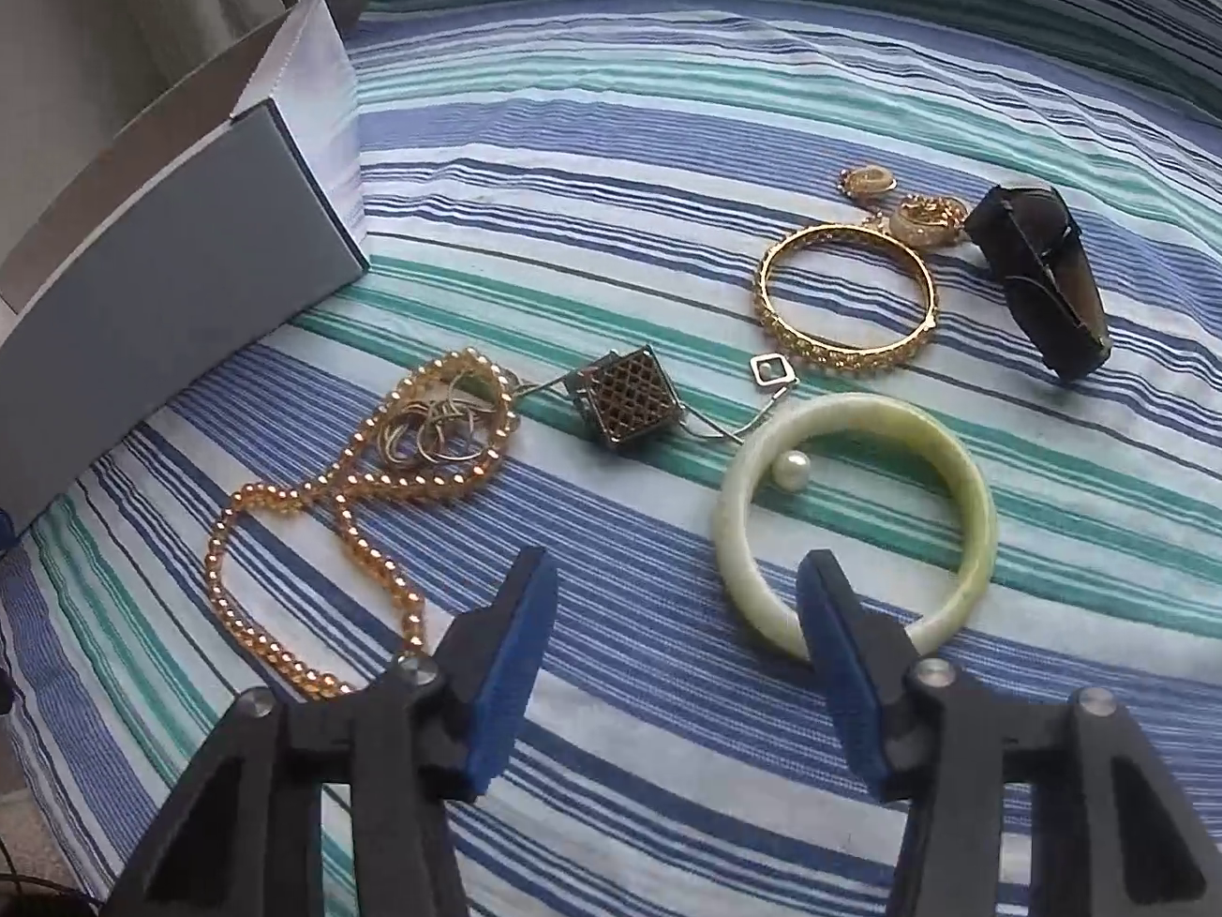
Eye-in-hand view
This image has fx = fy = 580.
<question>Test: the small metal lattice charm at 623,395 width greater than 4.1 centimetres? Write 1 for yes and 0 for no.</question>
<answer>0</answer>
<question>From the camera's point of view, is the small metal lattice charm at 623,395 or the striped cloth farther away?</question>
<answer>the striped cloth</answer>
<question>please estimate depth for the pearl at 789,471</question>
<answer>15.7 centimetres</answer>
